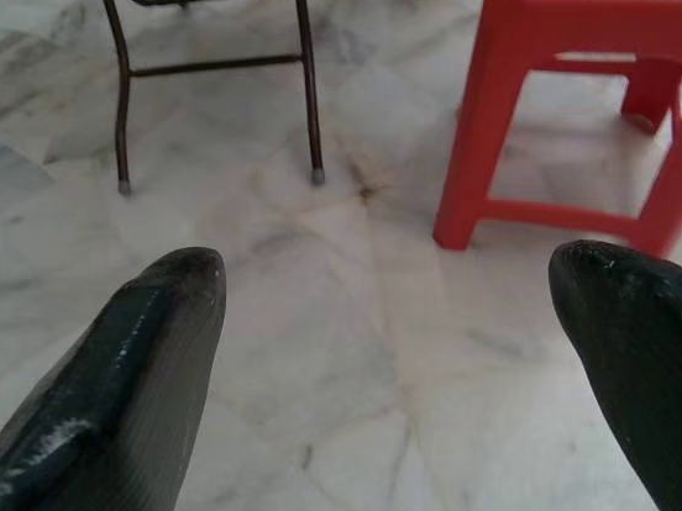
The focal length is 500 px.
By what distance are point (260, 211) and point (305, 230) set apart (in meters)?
0.104

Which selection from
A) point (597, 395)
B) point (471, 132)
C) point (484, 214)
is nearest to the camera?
point (597, 395)

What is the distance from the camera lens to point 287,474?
731 millimetres

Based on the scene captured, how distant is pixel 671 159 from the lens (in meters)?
0.604

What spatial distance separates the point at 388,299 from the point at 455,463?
267mm

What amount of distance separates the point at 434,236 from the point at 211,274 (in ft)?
2.637

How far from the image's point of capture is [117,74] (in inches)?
47.91

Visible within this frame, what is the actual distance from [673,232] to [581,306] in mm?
735

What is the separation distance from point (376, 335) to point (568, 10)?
52.5cm

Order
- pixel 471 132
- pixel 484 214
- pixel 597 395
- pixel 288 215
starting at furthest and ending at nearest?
pixel 288 215
pixel 484 214
pixel 471 132
pixel 597 395

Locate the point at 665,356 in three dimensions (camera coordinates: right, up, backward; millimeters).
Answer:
(45, -14, -70)

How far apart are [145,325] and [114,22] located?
1.061 meters

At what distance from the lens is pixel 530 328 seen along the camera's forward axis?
786 millimetres

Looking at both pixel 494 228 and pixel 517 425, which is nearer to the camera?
pixel 517 425

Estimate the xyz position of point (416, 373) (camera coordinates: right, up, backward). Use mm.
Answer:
(117, -182, -775)

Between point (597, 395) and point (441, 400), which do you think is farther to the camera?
point (441, 400)

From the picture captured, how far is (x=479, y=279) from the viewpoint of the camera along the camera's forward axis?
2.737 feet

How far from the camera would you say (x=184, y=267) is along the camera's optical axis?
3.21 inches

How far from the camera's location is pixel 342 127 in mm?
1021

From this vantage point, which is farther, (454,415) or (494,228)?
(494,228)

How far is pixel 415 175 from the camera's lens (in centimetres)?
93.9

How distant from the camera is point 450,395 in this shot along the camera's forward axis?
752 mm

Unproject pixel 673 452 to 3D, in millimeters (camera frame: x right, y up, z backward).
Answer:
(46, -27, -71)
